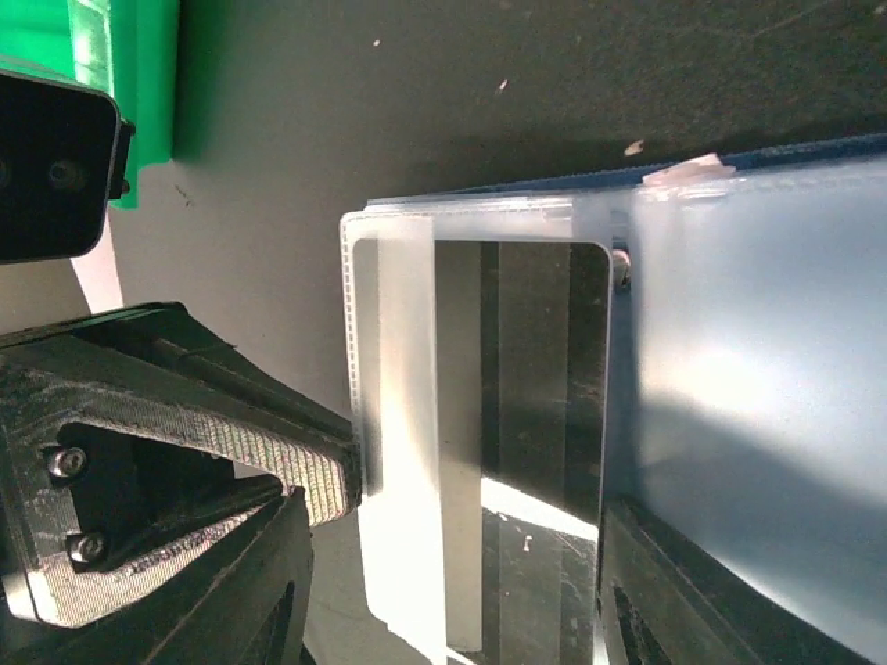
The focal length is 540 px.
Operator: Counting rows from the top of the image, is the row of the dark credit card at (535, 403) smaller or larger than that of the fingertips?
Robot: The row number is smaller for the dark credit card at (535, 403).
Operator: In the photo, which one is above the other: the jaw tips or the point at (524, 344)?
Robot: The point at (524, 344) appears above the jaw tips in the photo.
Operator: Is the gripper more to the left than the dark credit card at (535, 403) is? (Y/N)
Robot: Y
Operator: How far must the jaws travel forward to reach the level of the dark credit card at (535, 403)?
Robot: The dark credit card at (535, 403) is 8 millimeters ahead.
